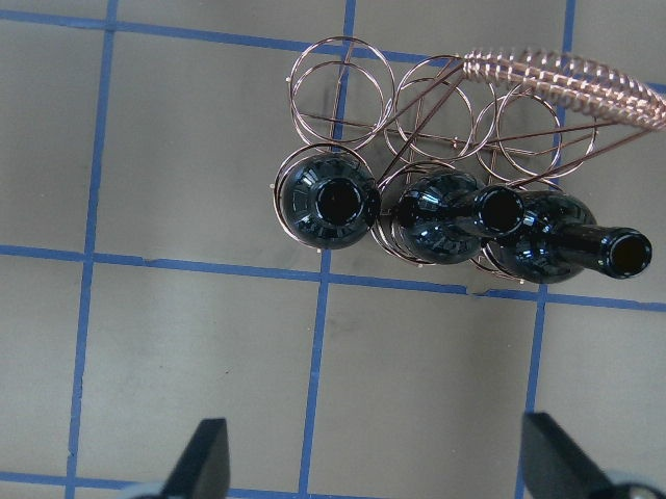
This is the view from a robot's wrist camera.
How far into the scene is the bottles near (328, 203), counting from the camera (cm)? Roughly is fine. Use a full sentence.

The bottles near (328, 203) is at a depth of 25 cm.

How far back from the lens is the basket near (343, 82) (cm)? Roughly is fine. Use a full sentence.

Looking through the camera, the basket near (343, 82) is about 50 cm away.

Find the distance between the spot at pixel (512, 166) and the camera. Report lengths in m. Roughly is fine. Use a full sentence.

The depth of the spot at pixel (512, 166) is 0.52 m.

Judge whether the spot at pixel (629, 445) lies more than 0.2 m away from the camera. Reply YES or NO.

YES

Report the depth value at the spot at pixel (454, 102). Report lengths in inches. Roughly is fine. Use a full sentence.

In camera coordinates, the spot at pixel (454, 102) has a depth of 20 in.

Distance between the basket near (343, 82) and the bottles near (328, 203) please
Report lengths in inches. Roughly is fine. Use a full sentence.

The straight-line distance between the basket near (343, 82) and the bottles near (328, 203) is 11 in.

